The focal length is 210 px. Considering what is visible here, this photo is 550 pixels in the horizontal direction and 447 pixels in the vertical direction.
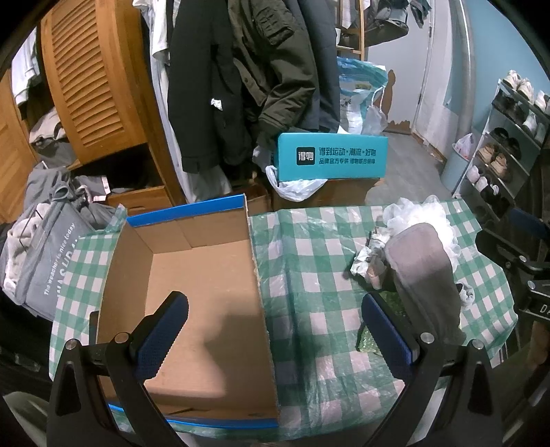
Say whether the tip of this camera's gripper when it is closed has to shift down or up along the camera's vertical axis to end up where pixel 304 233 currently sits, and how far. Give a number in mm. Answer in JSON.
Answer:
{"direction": "up", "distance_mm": 32}

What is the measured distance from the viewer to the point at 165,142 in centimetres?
66.4

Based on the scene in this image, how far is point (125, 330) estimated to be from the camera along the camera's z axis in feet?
0.811

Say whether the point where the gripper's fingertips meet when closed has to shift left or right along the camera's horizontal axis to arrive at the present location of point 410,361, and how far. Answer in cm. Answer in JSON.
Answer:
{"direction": "right", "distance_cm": 4.9}

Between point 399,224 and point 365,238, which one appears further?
point 365,238

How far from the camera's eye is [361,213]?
0.412 meters

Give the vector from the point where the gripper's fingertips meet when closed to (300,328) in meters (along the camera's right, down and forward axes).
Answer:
(0.039, 0.105, 0.148)

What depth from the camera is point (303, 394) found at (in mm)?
218

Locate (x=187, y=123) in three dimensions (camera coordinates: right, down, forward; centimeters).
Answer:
(-23.6, -29.6, 48.5)

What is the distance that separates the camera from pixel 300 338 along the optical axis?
270 mm

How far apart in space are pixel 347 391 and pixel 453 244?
0.293 metres

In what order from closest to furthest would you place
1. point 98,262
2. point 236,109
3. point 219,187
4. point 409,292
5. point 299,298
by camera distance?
point 409,292, point 299,298, point 98,262, point 236,109, point 219,187

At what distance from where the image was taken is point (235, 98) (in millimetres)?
473

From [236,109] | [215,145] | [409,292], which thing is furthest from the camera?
[215,145]

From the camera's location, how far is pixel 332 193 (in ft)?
2.105

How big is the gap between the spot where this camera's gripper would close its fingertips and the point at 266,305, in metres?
0.198

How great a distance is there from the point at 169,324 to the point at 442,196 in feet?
4.813

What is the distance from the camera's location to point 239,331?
292 mm

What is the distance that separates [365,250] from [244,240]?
0.217m

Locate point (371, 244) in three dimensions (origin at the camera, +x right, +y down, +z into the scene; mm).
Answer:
(175, 23, 350)

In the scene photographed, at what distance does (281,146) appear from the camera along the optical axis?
0.517 metres

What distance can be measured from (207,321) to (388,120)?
6.289 ft

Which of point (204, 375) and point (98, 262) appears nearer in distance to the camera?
point (204, 375)

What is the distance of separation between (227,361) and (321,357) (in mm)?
136

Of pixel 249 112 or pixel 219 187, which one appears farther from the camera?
pixel 219 187

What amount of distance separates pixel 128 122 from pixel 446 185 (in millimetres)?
1724

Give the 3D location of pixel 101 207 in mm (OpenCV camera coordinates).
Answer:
(-774, -110, 709)
